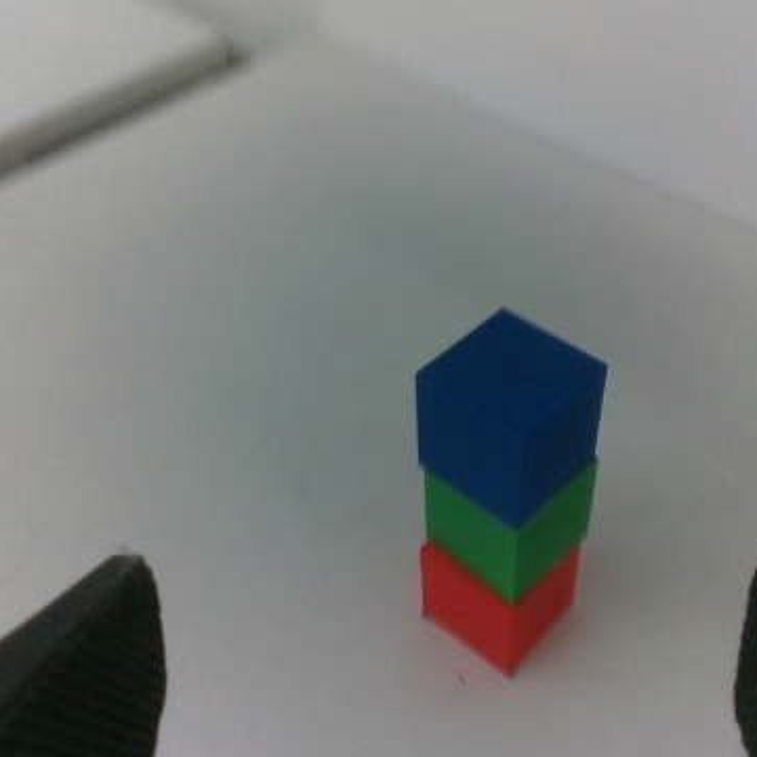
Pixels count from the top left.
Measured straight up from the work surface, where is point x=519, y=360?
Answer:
14.6 cm
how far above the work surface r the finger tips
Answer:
27.8 cm
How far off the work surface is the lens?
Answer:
38.4 cm
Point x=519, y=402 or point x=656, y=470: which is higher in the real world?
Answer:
point x=519, y=402
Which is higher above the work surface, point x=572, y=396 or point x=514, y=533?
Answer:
point x=572, y=396
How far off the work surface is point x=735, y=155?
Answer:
4.6 cm
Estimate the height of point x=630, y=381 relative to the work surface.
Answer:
0.0 cm
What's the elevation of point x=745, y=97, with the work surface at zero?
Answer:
8.6 cm
